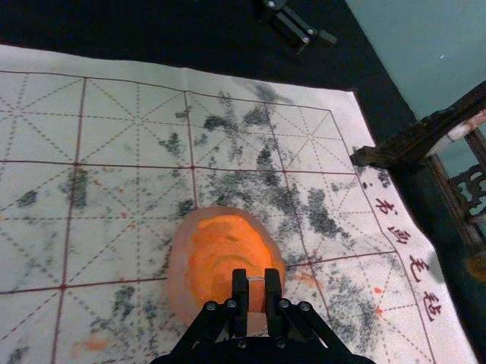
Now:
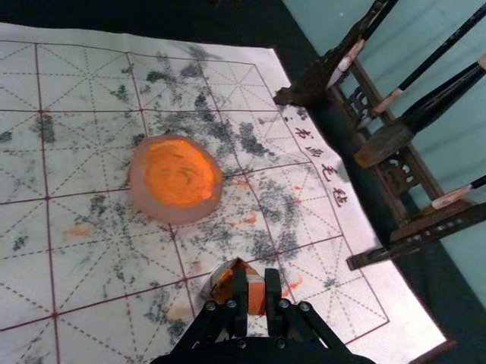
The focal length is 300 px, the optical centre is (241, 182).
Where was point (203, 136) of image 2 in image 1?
[263, 205]
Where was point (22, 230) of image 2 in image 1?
[22, 338]
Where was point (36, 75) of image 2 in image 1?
[79, 117]
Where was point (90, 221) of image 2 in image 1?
[110, 328]
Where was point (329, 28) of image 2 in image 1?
[422, 71]
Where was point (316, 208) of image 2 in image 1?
[401, 323]
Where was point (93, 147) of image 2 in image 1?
[130, 217]
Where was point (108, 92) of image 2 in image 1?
[157, 142]
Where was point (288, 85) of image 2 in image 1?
[371, 141]
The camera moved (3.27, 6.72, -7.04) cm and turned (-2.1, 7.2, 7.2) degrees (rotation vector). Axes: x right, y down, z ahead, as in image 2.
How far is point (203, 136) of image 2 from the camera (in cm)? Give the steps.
Same point in image 1: (263, 205)
Lens distortion: small
With the camera's turn undone = (263, 205) rotated by (2.1, -7.2, -7.2) degrees = (227, 193)
Shift in y = 193 - 136 = 57 px
Pixels from centre = 193 - 182 = 11 px
Depth = (focal length * move down - pixels from centre * move ahead) / shift = (300 * 6.72 - 11 * (-7.04)) / 57 = (2016 - (-77.44)) / 57 = 2093.44 / 57 = 36.7 cm
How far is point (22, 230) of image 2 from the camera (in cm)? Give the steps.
Same point in image 1: (22, 338)
Lens distortion: small
With the camera's turn undone = (22, 338) rotated by (2.1, -7.2, -7.2) degrees = (-13, 370)
Shift in y = 370 - 230 = 140 px
Pixels from centre = 370 - 182 = 188 px
Depth = (focal length * move down - pixels from centre * move ahead) / shift = (300 * 6.72 - 188 * (-7.04)) / 140 = (2016 - (-1323.52)) / 140 = 3339.52 / 140 = 23.9 cm
